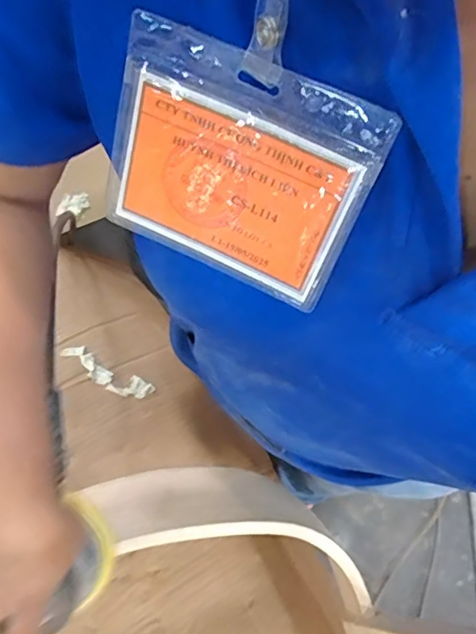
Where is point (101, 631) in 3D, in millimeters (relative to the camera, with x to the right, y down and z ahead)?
(-153, 354, 602)

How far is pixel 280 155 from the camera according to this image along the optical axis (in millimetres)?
196

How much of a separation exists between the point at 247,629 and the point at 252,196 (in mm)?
567

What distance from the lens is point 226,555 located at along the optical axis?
2.111ft

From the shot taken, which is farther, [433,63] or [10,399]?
[10,399]

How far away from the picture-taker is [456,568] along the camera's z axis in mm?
1281

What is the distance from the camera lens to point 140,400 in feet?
2.31

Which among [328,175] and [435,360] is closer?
[328,175]

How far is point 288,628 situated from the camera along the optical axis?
1.996ft

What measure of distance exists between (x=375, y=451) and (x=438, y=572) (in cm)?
116.3

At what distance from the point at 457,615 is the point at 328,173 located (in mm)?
1330

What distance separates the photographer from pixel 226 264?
227 mm

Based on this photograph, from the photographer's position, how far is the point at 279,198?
0.20 metres

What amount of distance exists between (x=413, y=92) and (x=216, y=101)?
0.07 m

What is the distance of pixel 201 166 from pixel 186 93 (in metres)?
0.03

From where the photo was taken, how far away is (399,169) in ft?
0.60

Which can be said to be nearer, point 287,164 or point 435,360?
point 287,164

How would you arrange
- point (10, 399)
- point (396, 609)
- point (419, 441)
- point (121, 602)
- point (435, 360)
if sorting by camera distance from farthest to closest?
point (396, 609) → point (121, 602) → point (10, 399) → point (419, 441) → point (435, 360)

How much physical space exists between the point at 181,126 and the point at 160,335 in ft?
1.90

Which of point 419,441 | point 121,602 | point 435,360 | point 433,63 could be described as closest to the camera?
point 433,63

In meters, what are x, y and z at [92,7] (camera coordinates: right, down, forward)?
(-0.053, -0.112, 0.192)

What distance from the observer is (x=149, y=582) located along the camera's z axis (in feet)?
2.05

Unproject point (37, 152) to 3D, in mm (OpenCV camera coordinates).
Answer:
(-113, -93, 300)
